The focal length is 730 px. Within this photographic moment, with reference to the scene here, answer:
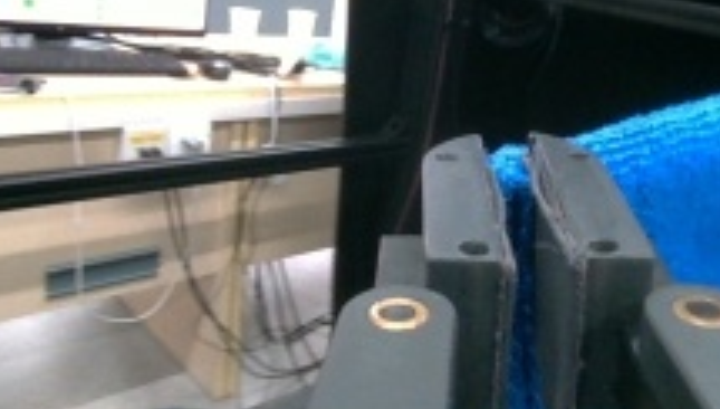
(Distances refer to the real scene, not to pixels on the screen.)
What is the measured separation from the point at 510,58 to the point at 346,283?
0.54 meters

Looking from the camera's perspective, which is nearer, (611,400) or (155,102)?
(611,400)

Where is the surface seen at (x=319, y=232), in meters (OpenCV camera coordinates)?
(-0.090, 0.065, 1.732)

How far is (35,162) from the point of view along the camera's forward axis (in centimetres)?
125.5

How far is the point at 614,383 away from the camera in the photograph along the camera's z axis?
3.10 inches

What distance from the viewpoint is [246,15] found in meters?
1.96

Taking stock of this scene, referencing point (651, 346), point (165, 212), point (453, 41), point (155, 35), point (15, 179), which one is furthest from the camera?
point (155, 35)

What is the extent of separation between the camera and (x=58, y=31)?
61.99 inches

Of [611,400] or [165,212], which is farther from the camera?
[165,212]

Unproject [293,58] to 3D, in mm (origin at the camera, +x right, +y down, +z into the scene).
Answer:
(-154, -345, 1719)

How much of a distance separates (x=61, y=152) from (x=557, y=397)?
131.2 centimetres

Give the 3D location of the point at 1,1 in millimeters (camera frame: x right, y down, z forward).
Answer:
(-706, -404, 1484)

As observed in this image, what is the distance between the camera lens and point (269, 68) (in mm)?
1651

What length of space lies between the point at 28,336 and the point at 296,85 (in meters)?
0.96

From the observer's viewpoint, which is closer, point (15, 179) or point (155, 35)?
point (15, 179)

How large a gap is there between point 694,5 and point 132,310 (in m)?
1.63

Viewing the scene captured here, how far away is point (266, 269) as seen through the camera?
1783 mm

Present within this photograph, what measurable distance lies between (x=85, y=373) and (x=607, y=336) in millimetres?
1863

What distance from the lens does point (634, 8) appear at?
1.06m

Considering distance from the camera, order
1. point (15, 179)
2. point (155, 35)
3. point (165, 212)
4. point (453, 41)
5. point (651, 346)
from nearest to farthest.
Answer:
point (651, 346), point (15, 179), point (453, 41), point (165, 212), point (155, 35)

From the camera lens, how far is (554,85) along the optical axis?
4.279ft

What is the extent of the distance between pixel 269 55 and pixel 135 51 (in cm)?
31.7

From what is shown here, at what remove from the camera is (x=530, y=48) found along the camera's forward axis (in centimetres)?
131.1
